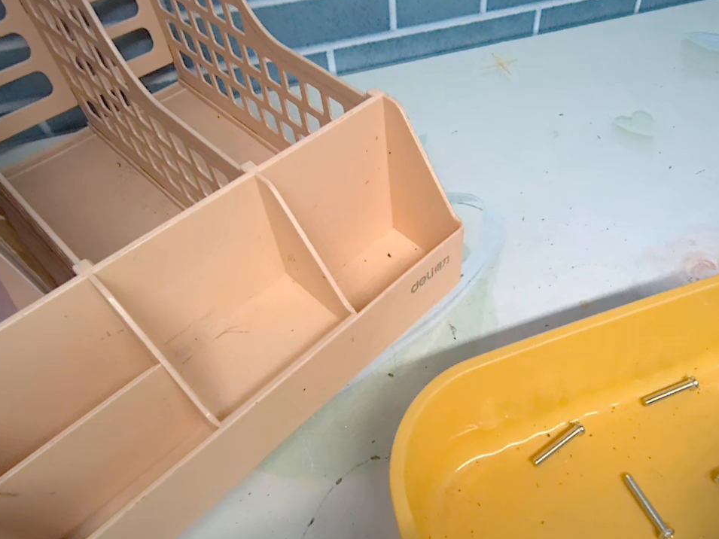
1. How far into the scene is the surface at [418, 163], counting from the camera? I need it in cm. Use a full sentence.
Measured from the camera, the surface at [418, 163] is 29.1 centimetres away.
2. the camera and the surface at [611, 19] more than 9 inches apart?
Yes
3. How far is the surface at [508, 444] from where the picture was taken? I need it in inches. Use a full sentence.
The surface at [508, 444] lies at roughly 9.6 inches from the camera.
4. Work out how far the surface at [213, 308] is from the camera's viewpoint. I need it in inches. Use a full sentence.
Seen from the camera, the surface at [213, 308] lies at a depth of 10.9 inches.
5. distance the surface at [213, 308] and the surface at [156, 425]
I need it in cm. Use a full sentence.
Going straight from the surface at [213, 308] to the surface at [156, 425] covers 6.1 centimetres.
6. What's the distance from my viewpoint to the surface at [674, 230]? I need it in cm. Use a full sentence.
The range from the camera to the surface at [674, 230] is 32.9 centimetres.
